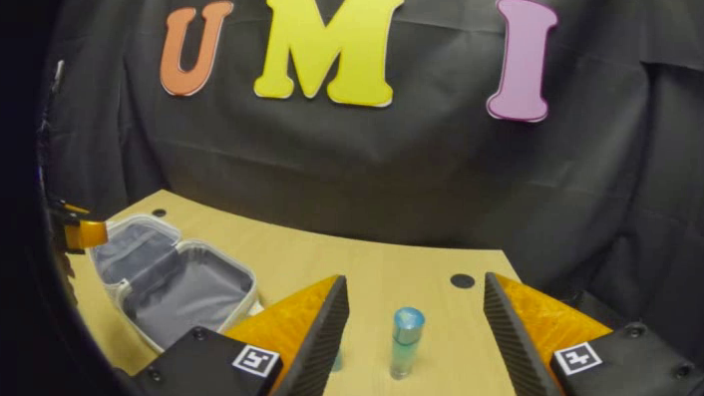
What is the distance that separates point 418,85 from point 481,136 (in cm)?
18.9

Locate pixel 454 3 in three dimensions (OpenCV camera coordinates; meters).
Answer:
(0.204, -0.478, 0.568)

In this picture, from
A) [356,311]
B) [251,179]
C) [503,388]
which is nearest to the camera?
[503,388]

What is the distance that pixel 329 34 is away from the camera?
2.140 feet

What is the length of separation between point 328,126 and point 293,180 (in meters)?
0.179

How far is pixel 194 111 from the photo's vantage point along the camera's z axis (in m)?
0.761

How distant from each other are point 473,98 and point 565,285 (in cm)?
67.3

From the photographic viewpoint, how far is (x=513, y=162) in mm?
682

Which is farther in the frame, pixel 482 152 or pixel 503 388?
pixel 482 152

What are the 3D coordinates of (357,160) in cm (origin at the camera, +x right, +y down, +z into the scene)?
(1.2, -9.9, 74.4)

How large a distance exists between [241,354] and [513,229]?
2.602ft

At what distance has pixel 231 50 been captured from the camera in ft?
2.333

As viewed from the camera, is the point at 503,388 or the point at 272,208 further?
the point at 272,208

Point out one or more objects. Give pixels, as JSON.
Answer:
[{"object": "suitcase", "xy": [191, 291]}]

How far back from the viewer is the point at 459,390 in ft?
1.252

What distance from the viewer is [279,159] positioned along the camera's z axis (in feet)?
2.593

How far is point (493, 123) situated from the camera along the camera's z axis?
0.654 metres

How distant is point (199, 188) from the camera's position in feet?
2.749
